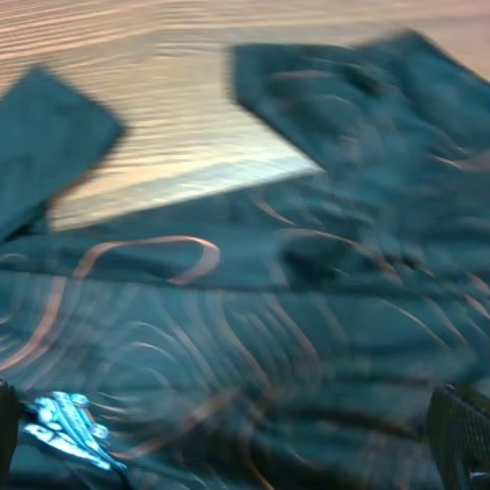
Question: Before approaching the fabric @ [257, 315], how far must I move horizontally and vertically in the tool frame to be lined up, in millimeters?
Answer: 22 millimeters to the right; 86 millimeters down

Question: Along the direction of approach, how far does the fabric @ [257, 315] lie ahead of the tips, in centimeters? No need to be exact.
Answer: 16 centimeters

